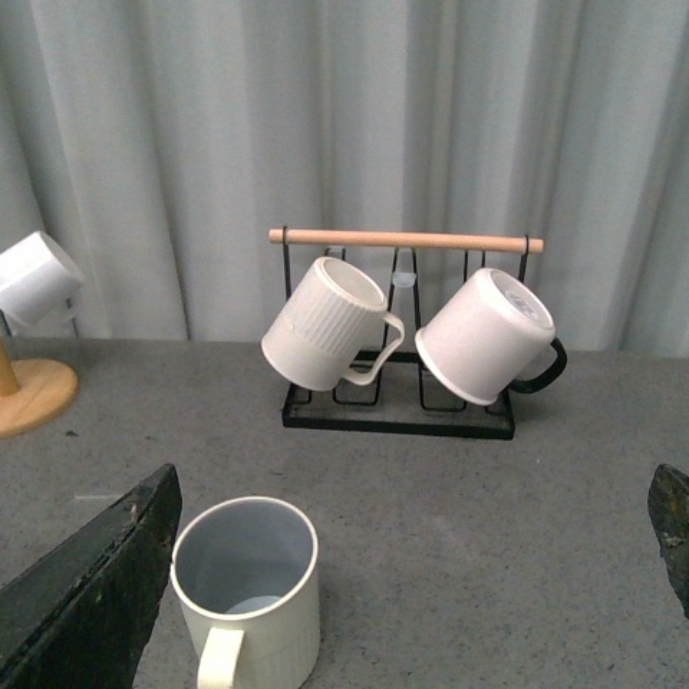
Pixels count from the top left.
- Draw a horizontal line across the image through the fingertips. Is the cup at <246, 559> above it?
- No.
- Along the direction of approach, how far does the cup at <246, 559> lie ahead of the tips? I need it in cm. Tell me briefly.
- Estimated 18.1cm.
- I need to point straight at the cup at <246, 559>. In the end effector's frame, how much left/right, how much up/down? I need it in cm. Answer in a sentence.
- It's 8.2cm left and 23.7cm down in the gripper's frame.
